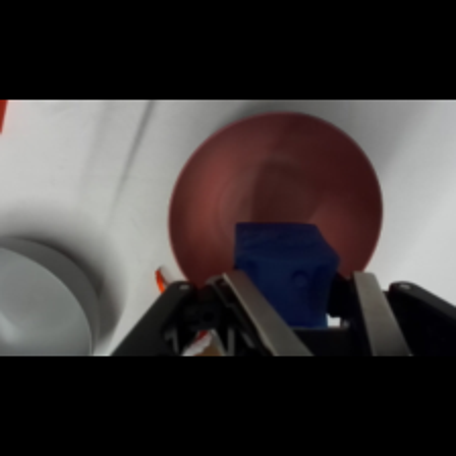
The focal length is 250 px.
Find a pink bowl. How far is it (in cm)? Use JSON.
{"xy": [281, 167], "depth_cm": 24.3}
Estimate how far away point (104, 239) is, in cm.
26.0
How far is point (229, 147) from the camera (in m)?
0.21
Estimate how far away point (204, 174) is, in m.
0.21
